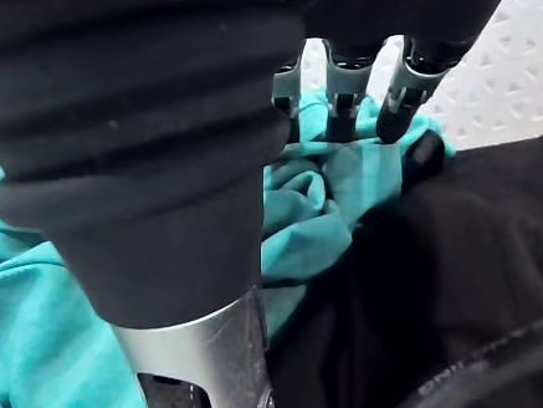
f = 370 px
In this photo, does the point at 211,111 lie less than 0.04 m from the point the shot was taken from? No.
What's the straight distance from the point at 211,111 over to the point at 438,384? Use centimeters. 10.5 cm.
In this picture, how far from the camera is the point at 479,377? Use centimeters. 10.5 cm.
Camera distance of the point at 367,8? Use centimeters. 8.5 cm.
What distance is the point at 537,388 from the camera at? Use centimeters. 10.8 cm.
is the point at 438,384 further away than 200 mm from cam No.
